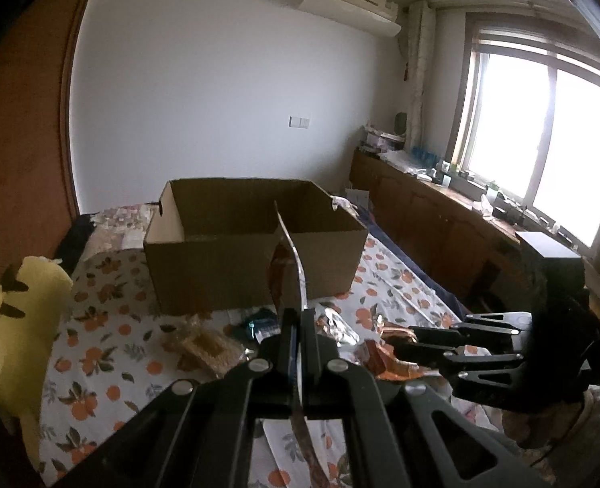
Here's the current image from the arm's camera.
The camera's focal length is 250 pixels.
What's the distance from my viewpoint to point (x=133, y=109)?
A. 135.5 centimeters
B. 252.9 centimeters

A. 135.5 centimeters

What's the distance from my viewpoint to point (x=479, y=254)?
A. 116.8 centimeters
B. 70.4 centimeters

A. 116.8 centimeters

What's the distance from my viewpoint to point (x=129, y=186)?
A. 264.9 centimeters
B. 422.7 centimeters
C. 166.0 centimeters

C. 166.0 centimeters

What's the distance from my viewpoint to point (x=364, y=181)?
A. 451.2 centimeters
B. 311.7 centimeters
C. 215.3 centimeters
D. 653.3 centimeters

C. 215.3 centimeters

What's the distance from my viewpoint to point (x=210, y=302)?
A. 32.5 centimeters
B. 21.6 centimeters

A. 32.5 centimeters

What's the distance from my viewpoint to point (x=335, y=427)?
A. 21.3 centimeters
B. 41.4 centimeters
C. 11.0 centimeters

A. 21.3 centimeters

